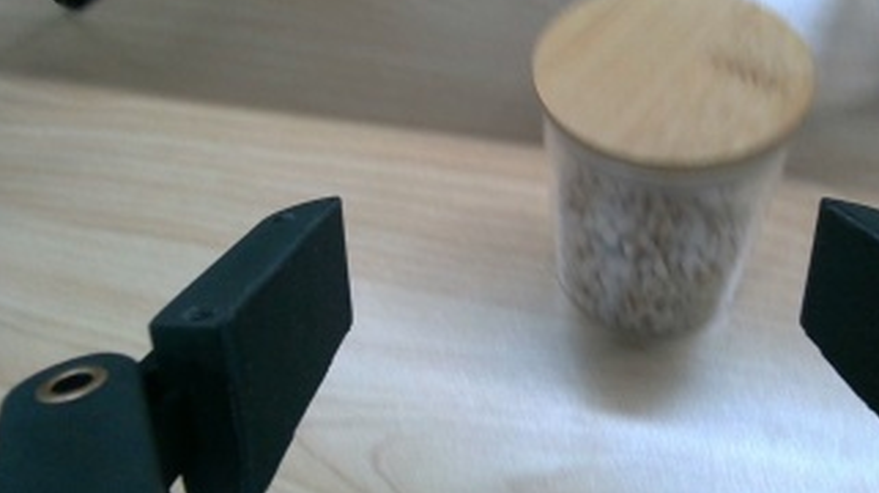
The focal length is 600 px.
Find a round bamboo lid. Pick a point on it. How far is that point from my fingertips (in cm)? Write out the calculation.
Where the fingertips would meet: pixel (572, 243), depth ≈ 11.2 cm
Round bamboo lid: pixel (672, 67), depth ≈ 14.5 cm
Ahead = object depth − fingertip depth = 14.5 − 11.2 = 3.3 cm
Right of the fingertips ≈ 2.7 cm
Down from the fingertips ≈ -4.1 cm
Straight-line distance = √(ahead² + right² + down²) = √(3.3² + 2.7² + (-4.1)²) = 5.9 cm
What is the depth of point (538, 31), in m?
0.303
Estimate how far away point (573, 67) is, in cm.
14.8
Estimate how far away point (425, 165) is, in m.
0.250
